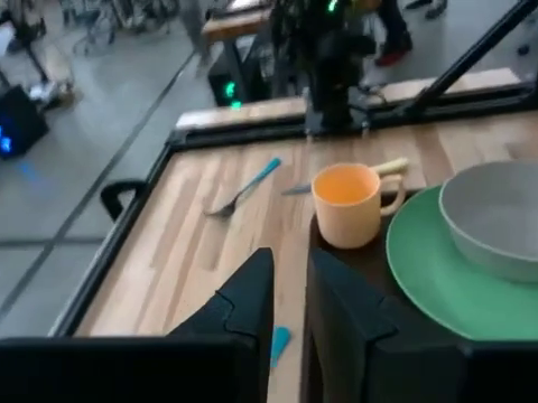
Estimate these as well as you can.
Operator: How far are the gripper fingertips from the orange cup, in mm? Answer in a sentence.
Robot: From the fingertips, the distance to the orange cup comes to 413 millimetres.
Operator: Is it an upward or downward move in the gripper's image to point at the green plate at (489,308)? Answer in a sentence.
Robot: Going by the hand-eye camera, the hand must shift toward the green plate down.
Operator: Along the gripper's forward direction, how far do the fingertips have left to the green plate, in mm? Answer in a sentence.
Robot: Projected onto the approach axis, the distance from the fingertips to the green plate comes to 233 millimetres.
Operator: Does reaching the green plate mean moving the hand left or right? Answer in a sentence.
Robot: The green plate is positioned to the gripper's right.
